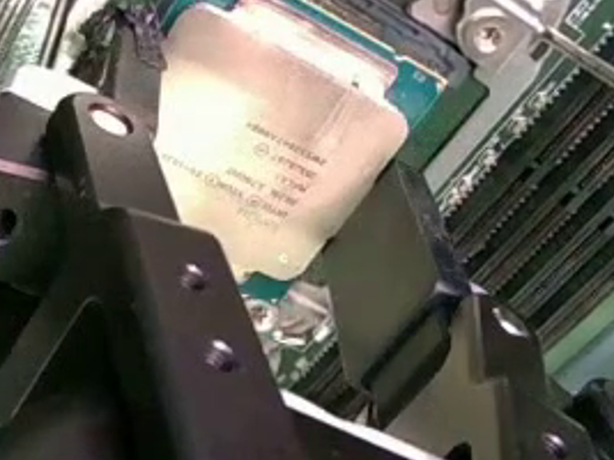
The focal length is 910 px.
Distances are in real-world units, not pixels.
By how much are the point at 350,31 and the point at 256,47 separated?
1.7 cm

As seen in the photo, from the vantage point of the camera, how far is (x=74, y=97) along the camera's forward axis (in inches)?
4.44

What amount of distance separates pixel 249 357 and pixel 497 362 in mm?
45

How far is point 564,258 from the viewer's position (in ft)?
0.62

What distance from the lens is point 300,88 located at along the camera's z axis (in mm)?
149

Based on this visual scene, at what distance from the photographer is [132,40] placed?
0.14 meters

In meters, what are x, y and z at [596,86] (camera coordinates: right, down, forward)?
(0.050, -0.025, 0.166)

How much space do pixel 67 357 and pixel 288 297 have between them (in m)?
0.10

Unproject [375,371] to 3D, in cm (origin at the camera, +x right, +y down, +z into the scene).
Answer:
(1.0, 2.1, 13.8)

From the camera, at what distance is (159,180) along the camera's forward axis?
0.348 ft

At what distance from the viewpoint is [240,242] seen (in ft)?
0.54

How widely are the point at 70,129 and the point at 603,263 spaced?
12.2 centimetres

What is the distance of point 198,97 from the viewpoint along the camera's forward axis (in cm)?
14.8

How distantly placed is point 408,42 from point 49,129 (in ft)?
0.22

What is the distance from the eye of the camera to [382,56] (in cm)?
15.4

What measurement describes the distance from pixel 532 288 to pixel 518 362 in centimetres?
7.5

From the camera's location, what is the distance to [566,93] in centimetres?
17.1

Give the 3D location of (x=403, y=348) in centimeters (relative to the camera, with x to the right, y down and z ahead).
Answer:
(1.4, 1.7, 13.4)
